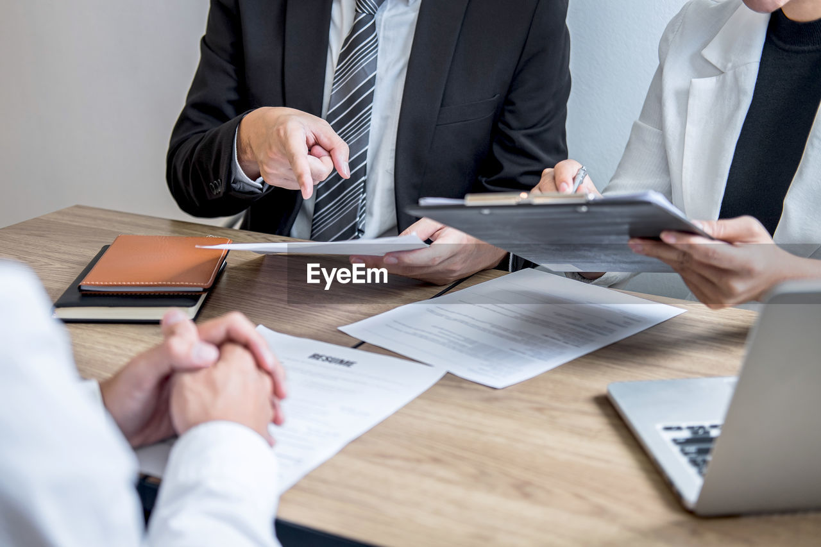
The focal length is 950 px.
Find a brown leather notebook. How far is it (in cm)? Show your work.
Pixel: (157, 265)
Endpoints: (83, 278), (224, 257)
Apparent span = √((224 - 83)² + (278 - 257)²) = 143 px
Actual span ≈ 15.9 cm
Distance from the camera = focal length × actual span / apparent span = 950 × 15.9 / 143 = 105.6 cm
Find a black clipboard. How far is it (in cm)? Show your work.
Pixel: (563, 225)
Endpoints: (408, 210), (711, 237)
Apparent span = √((711 - 408)² + (237 - 210)²) = 304 px
Actual span ≈ 27.1 cm
Distance from the camera = focal length × actual span / apparent span = 950 × 27.1 / 304 = 84.7 cm
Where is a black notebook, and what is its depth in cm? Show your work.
Pixel: (122, 304)
Endpoints: (54, 304), (202, 304)
Apparent span = 202 - 54 = 148 px
Actual span ≈ 15.3 cm
Distance from the camera = focal length × actual span / apparent span = 950 × 15.3 / 148 = 98.2 cm
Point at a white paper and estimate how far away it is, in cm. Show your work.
Pixel: (510, 326)
Endpoints: (342, 331), (682, 311)
Apparent span = √((682 - 342)² + (331 - 311)²) = 341 px
Actual span ≈ 35.8 cm
Distance from the camera = focal length × actual span / apparent span = 950 × 35.8 / 341 = 99.7 cm
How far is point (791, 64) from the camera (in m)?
1.250
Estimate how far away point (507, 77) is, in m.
1.391
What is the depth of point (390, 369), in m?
0.896
